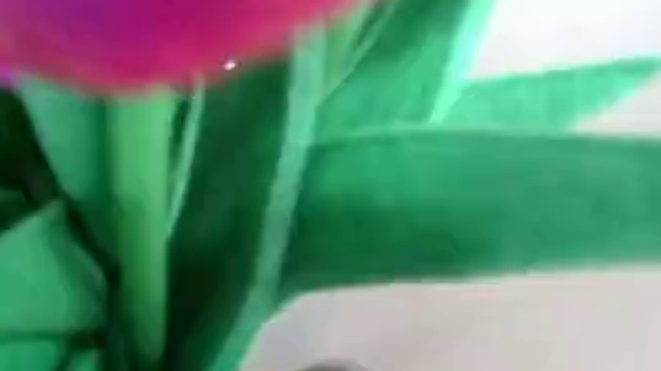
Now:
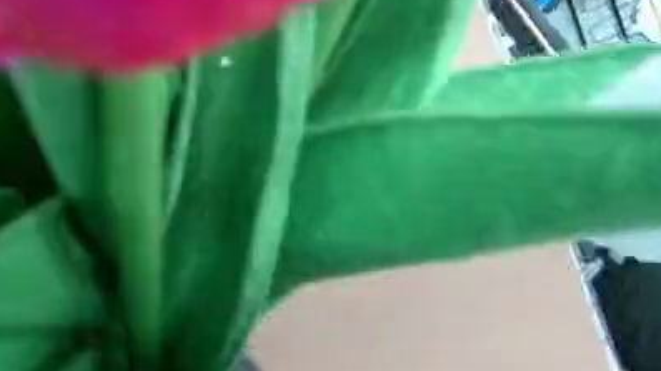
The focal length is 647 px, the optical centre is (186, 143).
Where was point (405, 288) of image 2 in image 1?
[608, 288]
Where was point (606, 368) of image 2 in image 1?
out of view
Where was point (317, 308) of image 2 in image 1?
[496, 327]
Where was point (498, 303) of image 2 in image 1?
out of view
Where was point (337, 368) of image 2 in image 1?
out of view
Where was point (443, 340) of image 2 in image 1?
out of view
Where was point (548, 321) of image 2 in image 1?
out of view
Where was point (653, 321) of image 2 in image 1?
out of view
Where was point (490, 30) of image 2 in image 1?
out of view
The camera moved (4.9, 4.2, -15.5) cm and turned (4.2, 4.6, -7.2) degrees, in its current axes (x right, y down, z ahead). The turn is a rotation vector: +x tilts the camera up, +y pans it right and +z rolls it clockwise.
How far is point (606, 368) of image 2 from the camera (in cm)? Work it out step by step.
Match in image 1: out of view, so can't triangulate
Estimated depth ≈ 70.5 cm
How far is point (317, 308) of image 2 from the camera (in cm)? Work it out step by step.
Match in image 1: (496, 327)
Lens distortion: small
Corrected for the turn = (496, 327) rotated by (-4.2, -4.6, 7.2) degrees = (414, 407)
Shift in y = 407 − 308 = 99 px
Pixels from centre = 407 − 143 = 264 px
Depth = (focal length × move down − pixels from centre × move ahead) / shift = (647 × 4.2 − 264 × (-15.5)) / 99 = (2717.4 − (-4092)) / 99 = 6809.4 / 99 = 68.8 cm
